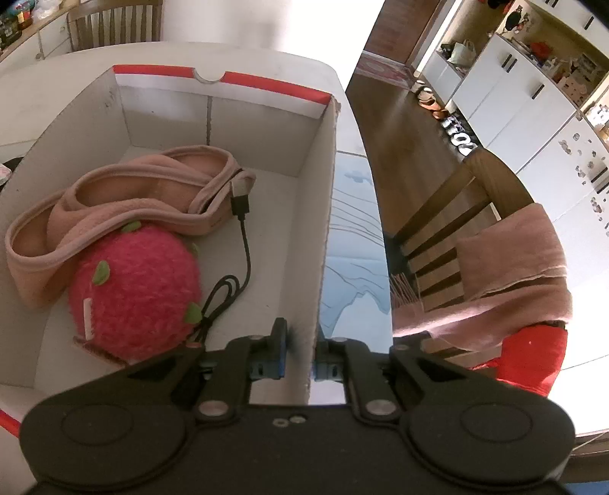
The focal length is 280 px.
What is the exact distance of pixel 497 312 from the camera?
401 mm

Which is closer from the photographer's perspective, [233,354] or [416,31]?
[233,354]

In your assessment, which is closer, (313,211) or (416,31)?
(313,211)

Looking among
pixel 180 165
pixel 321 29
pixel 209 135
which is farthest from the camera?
pixel 321 29

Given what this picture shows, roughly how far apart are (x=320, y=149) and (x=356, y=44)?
46.03 inches

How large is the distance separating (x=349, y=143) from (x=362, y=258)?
16.9 cm

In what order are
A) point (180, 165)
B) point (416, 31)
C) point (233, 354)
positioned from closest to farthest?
point (233, 354)
point (180, 165)
point (416, 31)

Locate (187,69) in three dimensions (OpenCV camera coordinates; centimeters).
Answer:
(-9.3, -15.5, 17.9)

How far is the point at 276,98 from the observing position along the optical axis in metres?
0.206

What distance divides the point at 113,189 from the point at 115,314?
9.8cm

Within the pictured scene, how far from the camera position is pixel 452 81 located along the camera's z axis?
1.884 m

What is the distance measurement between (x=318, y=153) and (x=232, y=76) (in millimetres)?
97

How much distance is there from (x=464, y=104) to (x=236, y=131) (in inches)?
94.49

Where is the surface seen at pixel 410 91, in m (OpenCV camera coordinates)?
(0.999, -1.547, 2.150)

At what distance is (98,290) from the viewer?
12.8 centimetres

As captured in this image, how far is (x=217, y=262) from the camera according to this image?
230 millimetres

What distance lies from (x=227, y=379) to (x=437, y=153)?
2.111 meters

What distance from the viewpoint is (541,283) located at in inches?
13.48

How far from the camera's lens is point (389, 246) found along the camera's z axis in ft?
2.394

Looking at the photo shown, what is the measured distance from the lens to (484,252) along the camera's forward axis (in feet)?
1.497

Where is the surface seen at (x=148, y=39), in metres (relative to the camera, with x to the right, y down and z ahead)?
(-0.608, -0.873, 0.742)

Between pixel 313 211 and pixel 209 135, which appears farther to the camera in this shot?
pixel 209 135

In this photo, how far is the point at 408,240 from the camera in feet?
2.371
